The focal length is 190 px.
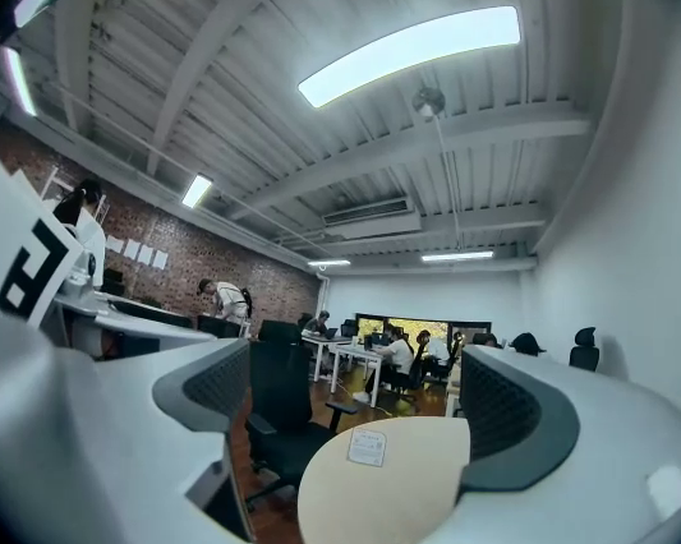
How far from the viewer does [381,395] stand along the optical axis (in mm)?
2755

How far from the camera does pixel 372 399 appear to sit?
7.660 ft

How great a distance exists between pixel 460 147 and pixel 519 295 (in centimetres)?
355.0

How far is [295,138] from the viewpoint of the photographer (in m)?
1.78

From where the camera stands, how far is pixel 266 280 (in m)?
4.60

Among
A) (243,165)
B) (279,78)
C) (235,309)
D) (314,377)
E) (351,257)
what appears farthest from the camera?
(351,257)

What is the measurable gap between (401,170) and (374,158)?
2.057 ft

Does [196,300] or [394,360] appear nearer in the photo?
[394,360]

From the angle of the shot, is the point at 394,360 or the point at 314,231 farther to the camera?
the point at 314,231

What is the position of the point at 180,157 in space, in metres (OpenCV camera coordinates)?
(-2.441, -1.640, 2.158)

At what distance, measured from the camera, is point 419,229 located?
8.650ft

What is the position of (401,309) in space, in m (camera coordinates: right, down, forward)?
(1.484, 0.938, 4.573)

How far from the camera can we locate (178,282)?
9.911ft

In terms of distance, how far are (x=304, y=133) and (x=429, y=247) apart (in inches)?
132.45

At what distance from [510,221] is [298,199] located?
3173 mm

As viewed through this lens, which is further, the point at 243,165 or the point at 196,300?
the point at 196,300

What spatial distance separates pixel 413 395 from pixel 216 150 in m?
4.57

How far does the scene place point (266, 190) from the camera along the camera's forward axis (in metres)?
2.64

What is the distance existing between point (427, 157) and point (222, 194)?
3.39 metres

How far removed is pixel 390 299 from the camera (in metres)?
4.78

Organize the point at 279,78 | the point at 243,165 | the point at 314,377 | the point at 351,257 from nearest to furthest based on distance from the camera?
the point at 279,78, the point at 243,165, the point at 314,377, the point at 351,257

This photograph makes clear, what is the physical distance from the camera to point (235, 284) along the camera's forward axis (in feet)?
13.00

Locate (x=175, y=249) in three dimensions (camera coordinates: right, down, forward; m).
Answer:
(-3.037, -0.340, 2.973)
